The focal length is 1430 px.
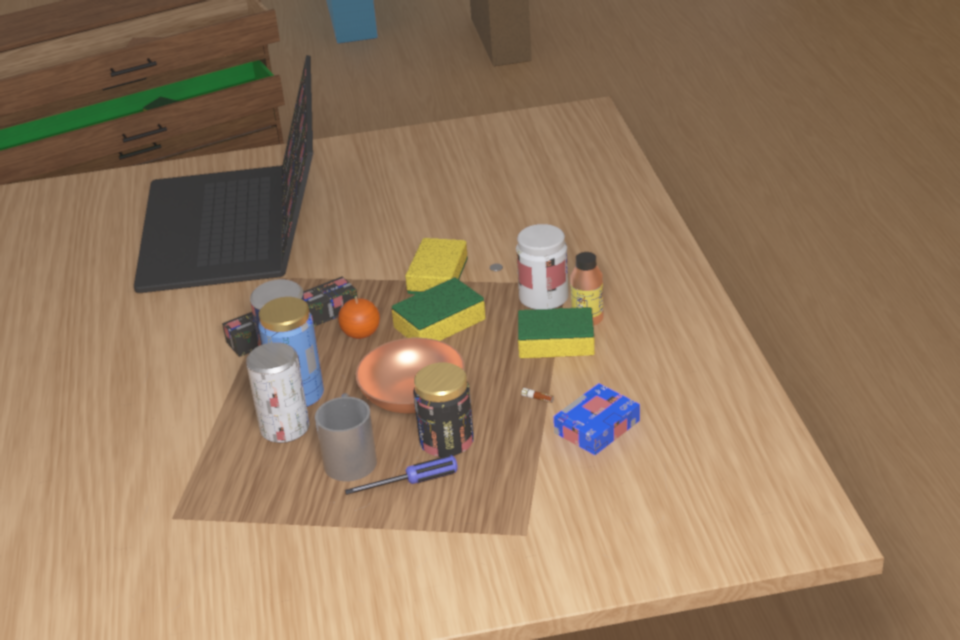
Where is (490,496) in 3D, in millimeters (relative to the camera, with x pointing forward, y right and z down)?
(1778, 13, 219)

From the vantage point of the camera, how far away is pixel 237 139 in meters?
3.715

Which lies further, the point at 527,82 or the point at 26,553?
the point at 527,82

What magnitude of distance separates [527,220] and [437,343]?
0.404m

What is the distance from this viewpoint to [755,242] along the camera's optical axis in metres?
3.314

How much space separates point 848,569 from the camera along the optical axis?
1652 mm

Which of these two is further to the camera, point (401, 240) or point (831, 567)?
point (401, 240)

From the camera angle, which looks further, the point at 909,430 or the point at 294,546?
the point at 909,430

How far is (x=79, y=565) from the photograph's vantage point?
172.7cm

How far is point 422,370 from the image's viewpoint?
5.976 feet

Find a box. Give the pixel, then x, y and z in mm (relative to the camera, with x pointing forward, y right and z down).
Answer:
(596, 418), at (1841, 150, 126)

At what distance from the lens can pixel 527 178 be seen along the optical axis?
7.937 ft

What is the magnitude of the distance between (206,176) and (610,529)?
1.105 meters

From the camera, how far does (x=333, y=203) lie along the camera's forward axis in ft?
7.856

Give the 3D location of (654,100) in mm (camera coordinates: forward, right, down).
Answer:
(3932, 479, -602)

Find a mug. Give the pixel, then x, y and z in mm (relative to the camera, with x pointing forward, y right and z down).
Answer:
[346, 438], at (1779, -166, 147)

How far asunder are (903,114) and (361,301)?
2.205 meters

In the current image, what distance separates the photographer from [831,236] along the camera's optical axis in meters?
3.313

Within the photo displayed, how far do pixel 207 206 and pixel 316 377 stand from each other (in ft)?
1.895
